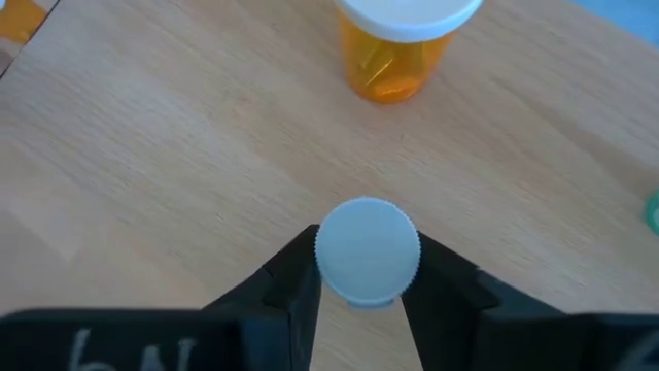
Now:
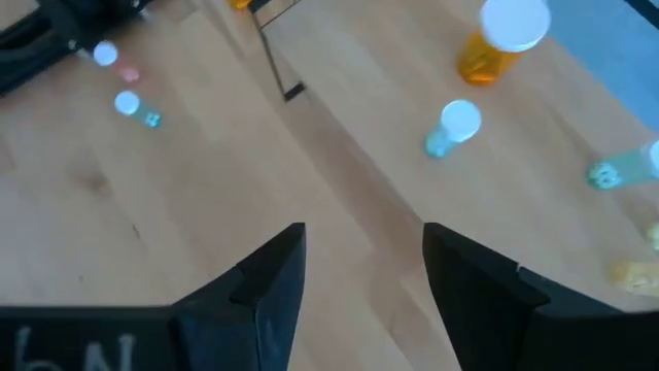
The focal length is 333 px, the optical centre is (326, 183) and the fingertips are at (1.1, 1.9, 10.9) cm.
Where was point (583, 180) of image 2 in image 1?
[642, 229]
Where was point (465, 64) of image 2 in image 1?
[359, 71]
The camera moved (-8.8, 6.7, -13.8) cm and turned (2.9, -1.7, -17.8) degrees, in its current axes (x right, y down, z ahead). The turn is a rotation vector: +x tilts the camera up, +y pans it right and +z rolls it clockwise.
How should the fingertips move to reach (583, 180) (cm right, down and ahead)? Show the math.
Match in image 1: (642, 229)
Lens distortion: small
Without the rotation = (642, 229) rotated by (-2.9, 1.7, 17.8) degrees = (633, 348)
Shift in y = 348 - 180 = 168 px
Pixels from centre = 348 - 183 = 165 px
Depth = (focal length * move down - pixels from centre * move ahead) / shift = (333 * 6.7 - 165 * (-13.8)) / 168 = (2231.1 - (-2277)) / 168 = 4508.1 / 168 = 26.8 cm
Right of the camera: about 21.0 cm
Down from the camera: about -0.2 cm
From the fingertips = (right, down, depth) - fingertips = (21.0, -0.2, 26.8) - (1.1, 1.9, 10.9) = (19.9, -2.1, 15.9) cm
Between the fingers? no
